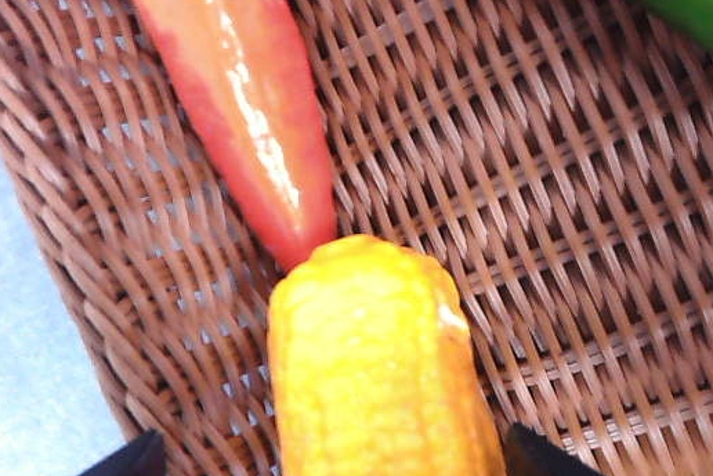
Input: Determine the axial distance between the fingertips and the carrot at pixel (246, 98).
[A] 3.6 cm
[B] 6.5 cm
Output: [A] 3.6 cm
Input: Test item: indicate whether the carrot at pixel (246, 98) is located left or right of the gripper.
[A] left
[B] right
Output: [A] left
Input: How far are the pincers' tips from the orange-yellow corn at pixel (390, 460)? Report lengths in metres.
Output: 0.013 m
